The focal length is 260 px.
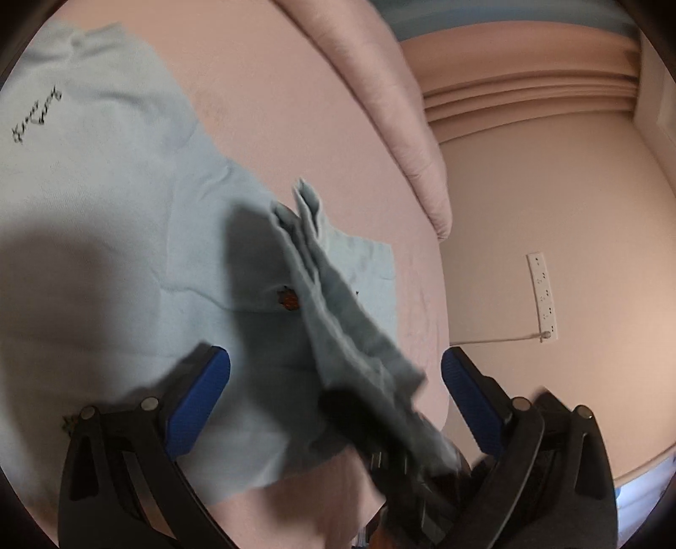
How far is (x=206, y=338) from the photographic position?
0.115 meters

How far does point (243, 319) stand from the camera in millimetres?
136

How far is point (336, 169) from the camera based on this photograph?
0.277 meters

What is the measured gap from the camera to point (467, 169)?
122.3 centimetres

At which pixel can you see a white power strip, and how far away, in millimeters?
[542, 291], 875 millimeters

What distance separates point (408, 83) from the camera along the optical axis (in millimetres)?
670

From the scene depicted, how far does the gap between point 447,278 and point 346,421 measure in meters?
1.157

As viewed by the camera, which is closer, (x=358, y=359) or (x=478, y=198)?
(x=358, y=359)

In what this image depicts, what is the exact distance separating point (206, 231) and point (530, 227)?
4.324ft

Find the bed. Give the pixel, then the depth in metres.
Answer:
(274, 105), 0.196 metres

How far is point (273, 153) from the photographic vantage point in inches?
7.38

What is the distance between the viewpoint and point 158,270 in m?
0.095

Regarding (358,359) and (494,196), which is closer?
(358,359)

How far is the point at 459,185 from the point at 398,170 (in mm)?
909

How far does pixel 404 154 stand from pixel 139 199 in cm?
55.1

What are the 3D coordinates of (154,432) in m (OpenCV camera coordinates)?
(-0.051, 0.044, 0.048)

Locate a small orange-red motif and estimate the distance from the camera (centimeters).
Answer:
(288,298), 15.6 centimeters

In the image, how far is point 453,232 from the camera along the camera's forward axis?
1.186 meters

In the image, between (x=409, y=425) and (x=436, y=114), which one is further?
(x=436, y=114)

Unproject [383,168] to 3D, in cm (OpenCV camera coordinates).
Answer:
(8.3, -19.4, 43.8)
